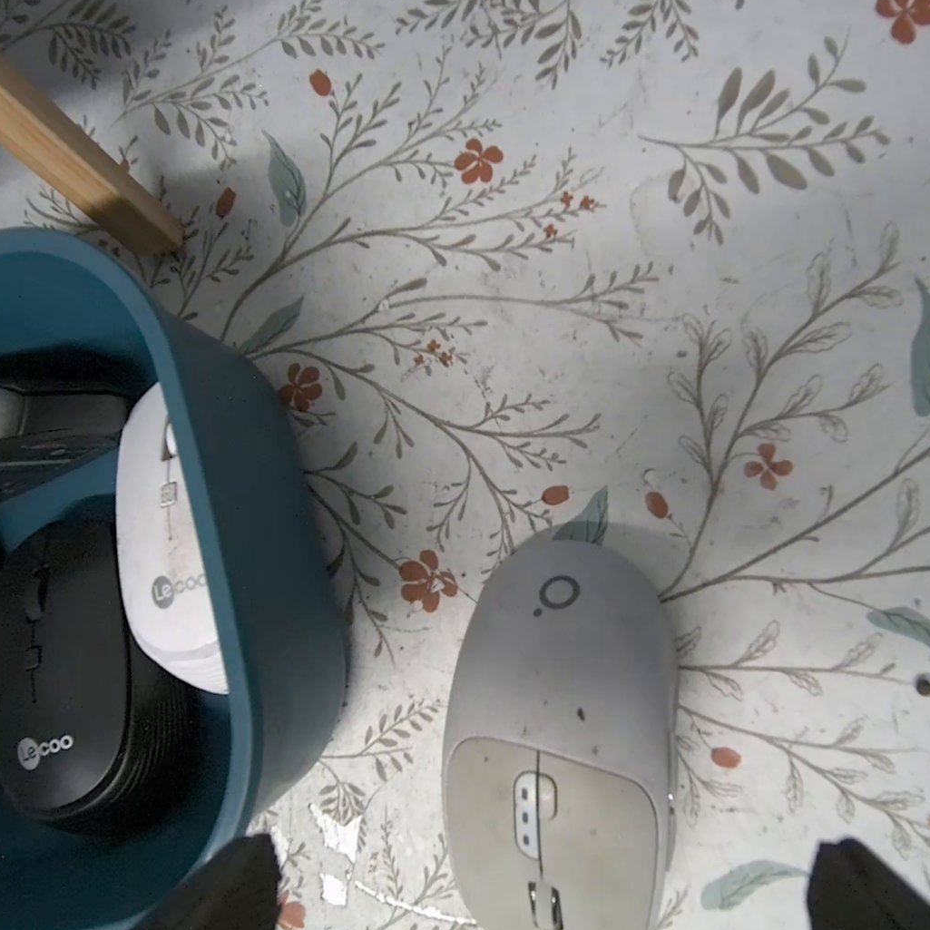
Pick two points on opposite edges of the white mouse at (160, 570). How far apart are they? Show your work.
Real size ≈ 7.9 cm
Edge pixels: (129, 416), (183, 680)
Size in the image = √((183 - 129)² + (680 - 416)²) = 269 px
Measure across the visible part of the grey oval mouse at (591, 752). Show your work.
Real size ≈ 6.1 cm
Edge pixels: (442, 749), (673, 755)
Size in the image = √((673 - 442)² + (755 - 749)²) = 231 px
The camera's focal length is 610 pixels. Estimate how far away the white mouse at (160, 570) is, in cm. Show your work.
Distance from the camera = focal length × real size / size in the image = 610 × 7.9 / 269 = 17.9 cm
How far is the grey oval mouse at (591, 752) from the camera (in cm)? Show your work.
Distance from the camera = focal length × real size / size in the image = 610 × 6.1 / 231 = 16.1 cm
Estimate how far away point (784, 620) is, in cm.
17.6
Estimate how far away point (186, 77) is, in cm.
21.9
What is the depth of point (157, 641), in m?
0.180
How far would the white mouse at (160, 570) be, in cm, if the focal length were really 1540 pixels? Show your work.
Distance from the camera = focal length × real size / size in the image = 1540 × 7.9 / 269 = 45.2 cm
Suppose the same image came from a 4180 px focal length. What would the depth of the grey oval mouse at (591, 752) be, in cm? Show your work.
Distance from the camera = focal length × real size / size in the image = 4180 × 6.1 / 231 = 110.4 cm
